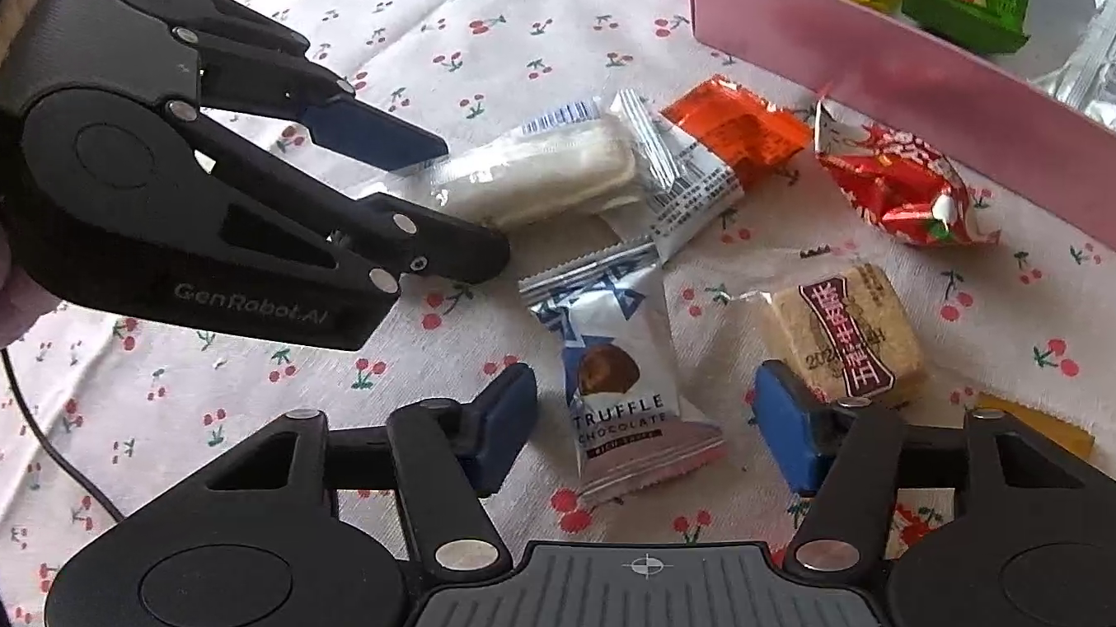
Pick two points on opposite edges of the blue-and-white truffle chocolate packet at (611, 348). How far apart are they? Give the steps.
Actual size ≈ 6.1 cm
Endpoints: (581, 258), (657, 482)
Size in pixels = √((657 − 581)² + (482 − 258)²) = 237 px
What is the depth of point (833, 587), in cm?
5.3
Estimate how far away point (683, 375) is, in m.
0.16
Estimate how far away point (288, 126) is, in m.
0.23
